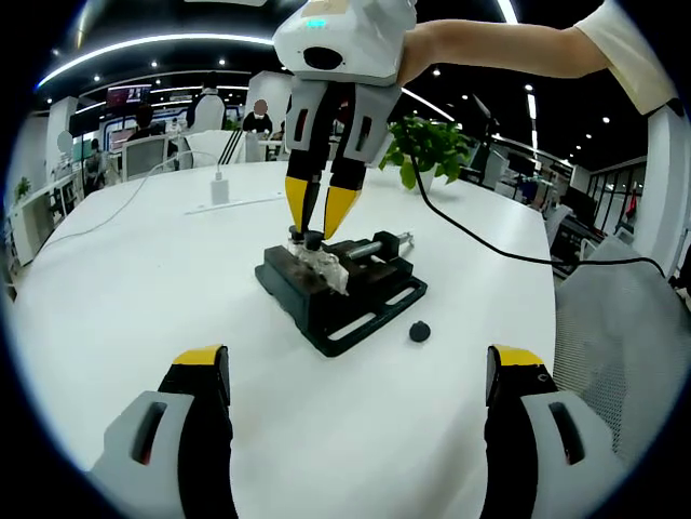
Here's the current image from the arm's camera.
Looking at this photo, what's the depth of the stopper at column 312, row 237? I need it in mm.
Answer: 185 mm.
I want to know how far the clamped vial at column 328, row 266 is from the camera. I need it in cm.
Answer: 18.6 cm.
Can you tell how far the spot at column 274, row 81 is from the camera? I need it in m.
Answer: 3.964 m.
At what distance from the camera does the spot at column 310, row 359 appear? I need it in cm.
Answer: 15.7 cm.
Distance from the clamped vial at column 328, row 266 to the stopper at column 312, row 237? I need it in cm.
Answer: 2.7 cm.
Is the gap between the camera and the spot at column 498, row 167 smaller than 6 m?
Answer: Yep.
